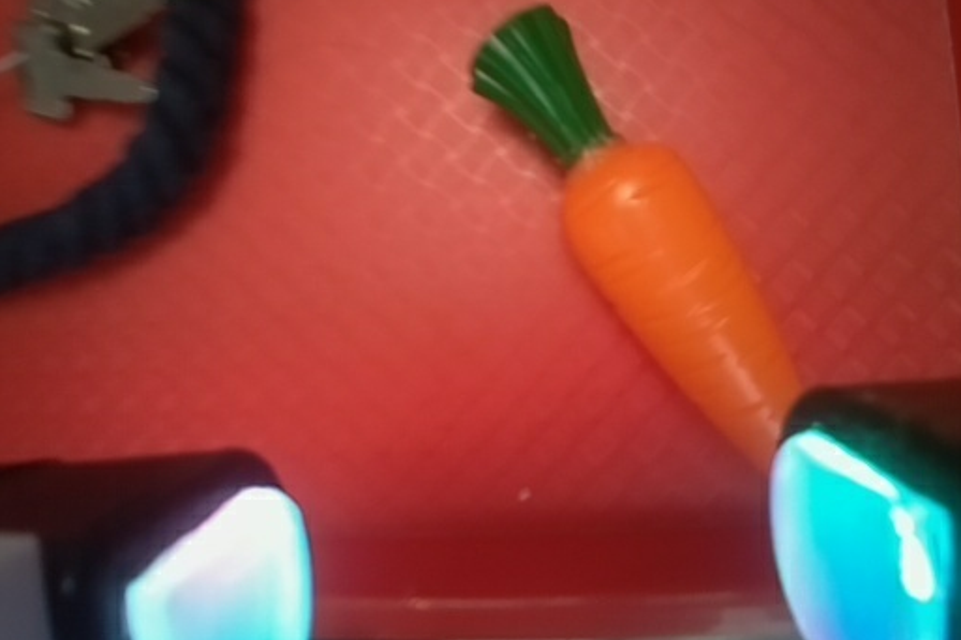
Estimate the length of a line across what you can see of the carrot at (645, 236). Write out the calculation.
True span ≈ 3.2 cm
Edge pixels: (589, 279), (704, 193)
Span in the image = √((704 − 589)² + (279 − 193)²) = 144 px
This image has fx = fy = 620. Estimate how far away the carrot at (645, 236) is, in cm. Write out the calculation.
Depth = focal length × true span / span in the image = 620 × 3.2 / 144 = 13.8 cm
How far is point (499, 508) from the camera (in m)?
0.149
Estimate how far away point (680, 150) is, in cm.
14.6
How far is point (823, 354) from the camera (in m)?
0.145
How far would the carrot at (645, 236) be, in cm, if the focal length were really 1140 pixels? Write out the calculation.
Depth = focal length × true span / span in the image = 1140 × 3.2 / 144 = 25.3 cm
